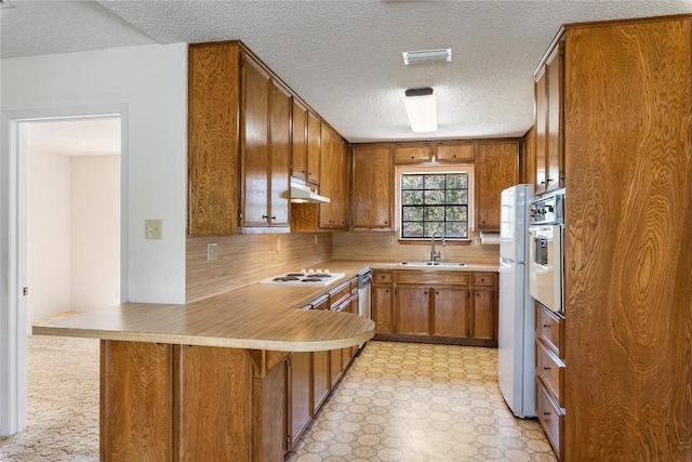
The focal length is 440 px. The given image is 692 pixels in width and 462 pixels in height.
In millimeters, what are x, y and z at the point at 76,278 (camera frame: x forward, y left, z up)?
(6371, 3938, -694)

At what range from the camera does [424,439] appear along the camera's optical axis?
2645 mm

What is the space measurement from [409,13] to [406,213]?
138 inches

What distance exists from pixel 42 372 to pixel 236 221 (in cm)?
276

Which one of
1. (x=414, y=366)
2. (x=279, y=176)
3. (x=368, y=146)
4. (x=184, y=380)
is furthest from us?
(x=368, y=146)

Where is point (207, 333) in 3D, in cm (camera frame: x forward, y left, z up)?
(181, 58, -43)

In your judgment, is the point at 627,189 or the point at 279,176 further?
the point at 279,176

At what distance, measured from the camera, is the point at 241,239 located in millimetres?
3254

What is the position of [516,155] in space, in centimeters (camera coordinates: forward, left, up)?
(484, -189, 84)

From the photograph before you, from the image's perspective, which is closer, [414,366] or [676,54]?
[676,54]

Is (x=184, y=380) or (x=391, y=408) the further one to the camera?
(x=391, y=408)

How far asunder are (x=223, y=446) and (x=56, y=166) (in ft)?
19.1

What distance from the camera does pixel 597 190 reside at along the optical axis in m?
2.16

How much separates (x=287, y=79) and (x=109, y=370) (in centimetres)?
209

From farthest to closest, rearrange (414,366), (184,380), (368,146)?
(368,146)
(414,366)
(184,380)

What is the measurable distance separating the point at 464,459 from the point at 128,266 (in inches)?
86.0

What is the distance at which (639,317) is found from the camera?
212 centimetres

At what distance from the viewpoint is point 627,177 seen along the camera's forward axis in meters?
2.13

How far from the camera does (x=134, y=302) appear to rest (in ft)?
8.15

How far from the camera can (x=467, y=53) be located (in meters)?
2.53

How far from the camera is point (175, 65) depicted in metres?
2.45

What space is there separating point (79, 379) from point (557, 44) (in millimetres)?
4234

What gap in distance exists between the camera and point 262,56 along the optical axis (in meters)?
2.62
